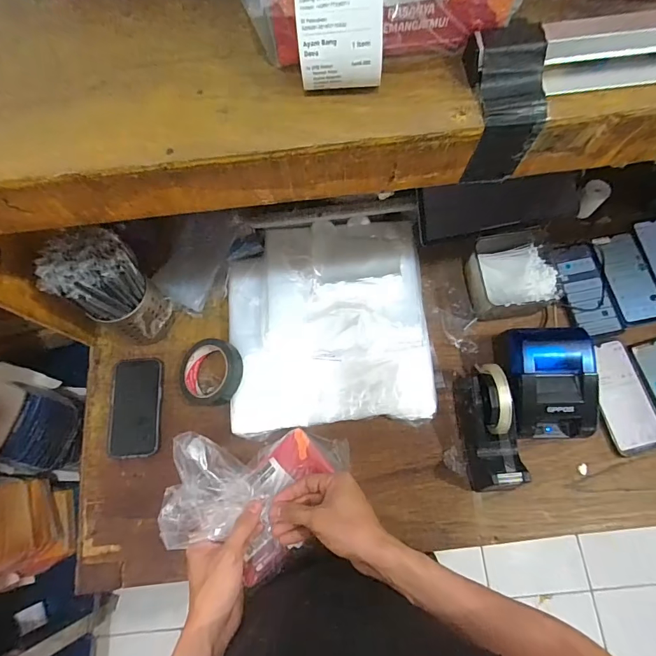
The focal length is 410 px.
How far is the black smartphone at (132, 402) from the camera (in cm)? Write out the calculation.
Edges: (137, 358), (133, 458)
Actual size across the line of sight ≈ 15.3 cm
Size in pixels = √((137 − 133)² + (458 − 358)²) = 100 px
Depth = focal length × actual size ÷ size in pixels = 410 × 15.3 ÷ 100 = 62.7 cm
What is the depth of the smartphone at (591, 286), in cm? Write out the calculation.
Edges: (567, 246), (603, 337)
Actual size across the line of sight ≈ 16.1 cm
Size in pixels = √((603 − 567)² + (337 − 246)²) = 98 px
Depth = focal length × actual size ÷ size in pixels = 410 × 16.1 ÷ 98 = 67.4 cm
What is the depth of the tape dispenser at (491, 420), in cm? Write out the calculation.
Edges: (473, 367), (501, 488)
Actual size across the line of sight ≈ 17.6 cm
Size in pixels = √((501 − 473)² + (488 − 367)²) = 124 px
Depth = focal length × actual size ÷ size in pixels = 410 × 17.6 ÷ 124 = 58.2 cm
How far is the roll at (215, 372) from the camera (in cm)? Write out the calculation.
Edges: (211, 338), (211, 406)
Actual size across the line of sight ≈ 10.4 cm
Size in pixels = 406 − 338 = 68 px
Depth = focal length × actual size ÷ size in pixels = 410 × 10.4 ÷ 68 = 62.7 cm
